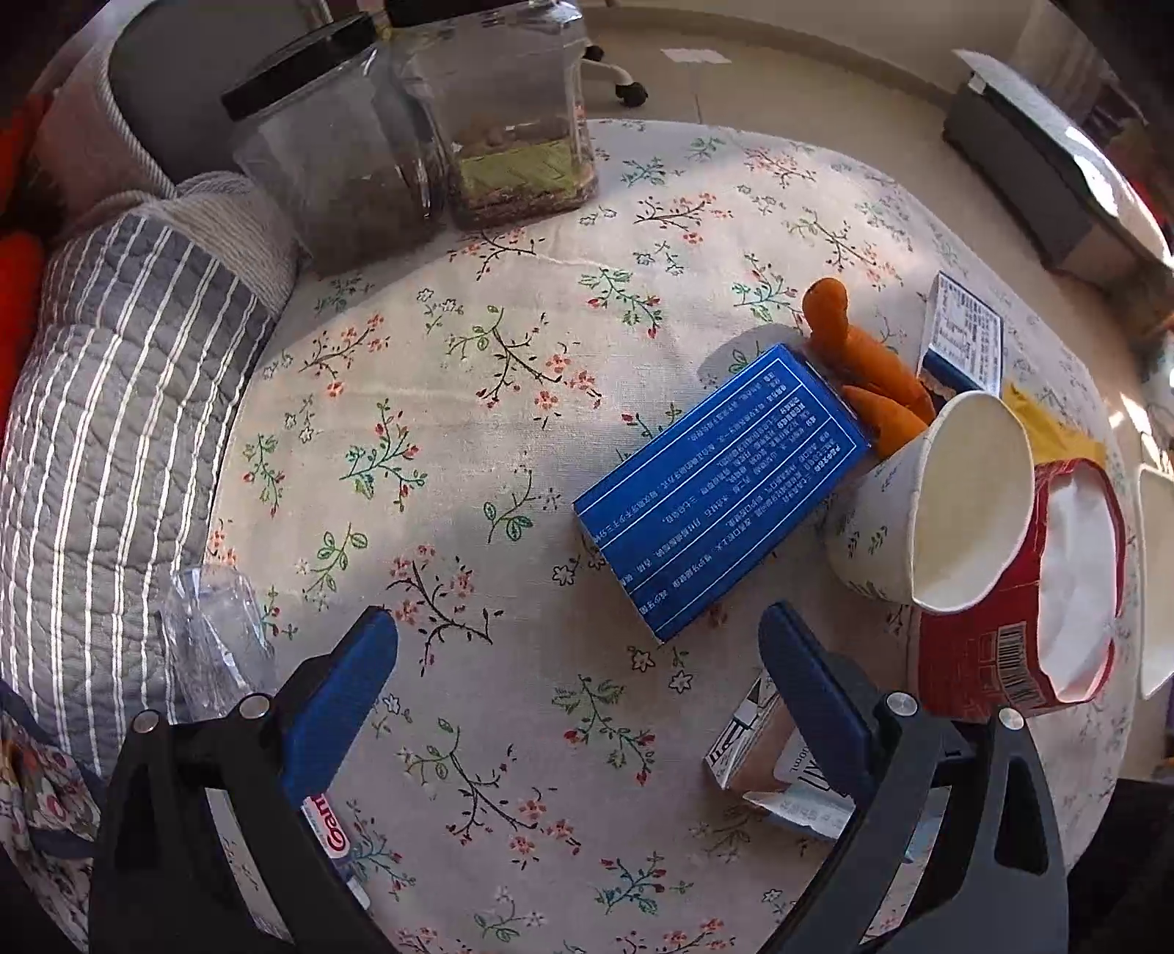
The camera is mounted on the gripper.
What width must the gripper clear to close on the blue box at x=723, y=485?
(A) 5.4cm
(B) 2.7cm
(A)

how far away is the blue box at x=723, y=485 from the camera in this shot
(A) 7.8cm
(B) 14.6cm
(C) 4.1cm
(B)

